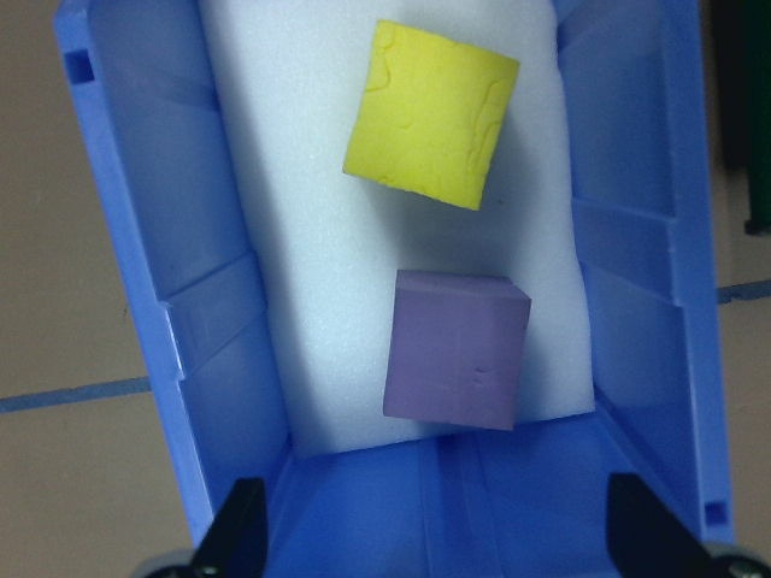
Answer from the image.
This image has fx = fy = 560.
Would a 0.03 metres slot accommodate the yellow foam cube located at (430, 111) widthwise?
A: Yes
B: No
B: No
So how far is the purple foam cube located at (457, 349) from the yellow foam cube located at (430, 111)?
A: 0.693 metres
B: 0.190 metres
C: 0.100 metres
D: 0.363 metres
C: 0.100 metres
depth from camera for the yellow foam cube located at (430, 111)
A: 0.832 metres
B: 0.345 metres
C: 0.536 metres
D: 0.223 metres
D: 0.223 metres
